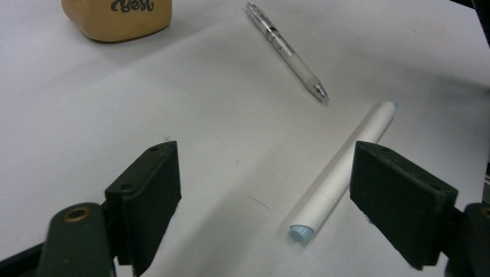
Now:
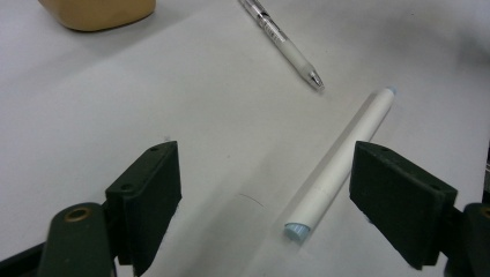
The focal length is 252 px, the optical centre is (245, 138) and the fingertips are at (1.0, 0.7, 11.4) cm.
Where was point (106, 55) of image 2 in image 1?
[124, 65]
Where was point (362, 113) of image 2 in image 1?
[365, 124]
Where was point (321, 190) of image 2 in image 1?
[325, 195]
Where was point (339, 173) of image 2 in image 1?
[342, 180]
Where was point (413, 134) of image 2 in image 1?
[414, 144]
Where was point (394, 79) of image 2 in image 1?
[396, 92]
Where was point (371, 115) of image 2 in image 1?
[374, 126]
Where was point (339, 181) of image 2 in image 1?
[342, 187]
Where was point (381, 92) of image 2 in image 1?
[384, 105]
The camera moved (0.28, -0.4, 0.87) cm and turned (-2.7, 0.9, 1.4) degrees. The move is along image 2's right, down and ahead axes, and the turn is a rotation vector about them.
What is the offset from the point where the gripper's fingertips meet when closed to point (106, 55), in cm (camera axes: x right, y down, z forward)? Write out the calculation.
Same point in image 1: (124, 65)
Lens distortion: small
Without the rotation = (124, 65) rotated by (2.7, -0.9, -1.4) degrees = (115, 54)
Shift in x = 115 - 106 = 9 px, too small to triangulate
Estimated depth ≈ 18.4 cm
Right of the camera = (x - centre x) * depth / focal length = (106 - 245) * 18.4 / 252 = -10.1 cm
Down from the camera = (y - centre y) * depth / focal length = (55 - 138) * 18.4 / 252 = -6.1 cm
From the fingertips = (right, down, depth) - fingertips = (-10.1, -6.1, 18.4) - (1.0, 0.7, 11.4) = (-11.1, -6.8, 7.0) cm
Would closing now pinch that exact spot? no
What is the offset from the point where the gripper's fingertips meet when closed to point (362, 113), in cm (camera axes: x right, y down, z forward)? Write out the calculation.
Same point in image 1: (365, 124)
Lens distortion: small
Without the rotation = (365, 124) rotated by (2.7, -0.9, -1.4) degrees = (360, 109)
Shift in y = 109 - 113 = -4 px, too small to triangulate
Estimated depth ≈ 19.2 cm
Right of the camera = (x - centre x) * depth / focal length = (362 - 245) * 19.2 / 252 = 8.9 cm
Down from the camera = (y - centre y) * depth / focal length = (113 - 138) * 19.2 / 252 = -1.9 cm
From the fingertips = (right, down, depth) - fingertips = (8.9, -1.9, 19.2) - (1.0, 0.7, 11.4) = (7.9, -2.6, 7.8) cm
Would closing now pinch that exact spot? no
